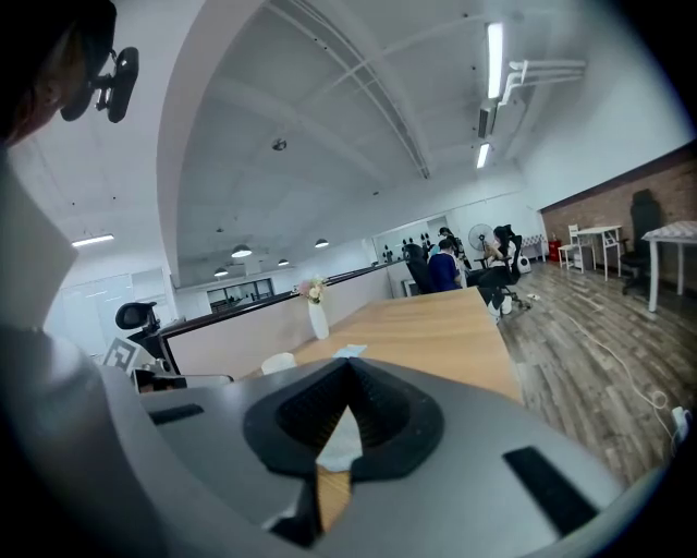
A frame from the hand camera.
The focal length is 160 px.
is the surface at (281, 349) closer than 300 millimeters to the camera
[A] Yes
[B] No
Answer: B
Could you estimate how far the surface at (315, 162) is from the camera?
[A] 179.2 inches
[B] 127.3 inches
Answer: B
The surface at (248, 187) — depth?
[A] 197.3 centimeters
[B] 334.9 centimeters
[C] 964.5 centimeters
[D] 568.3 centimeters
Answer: B
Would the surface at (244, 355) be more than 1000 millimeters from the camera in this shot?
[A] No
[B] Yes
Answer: A
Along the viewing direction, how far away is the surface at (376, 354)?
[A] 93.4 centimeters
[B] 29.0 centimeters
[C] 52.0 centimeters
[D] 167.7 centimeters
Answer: C
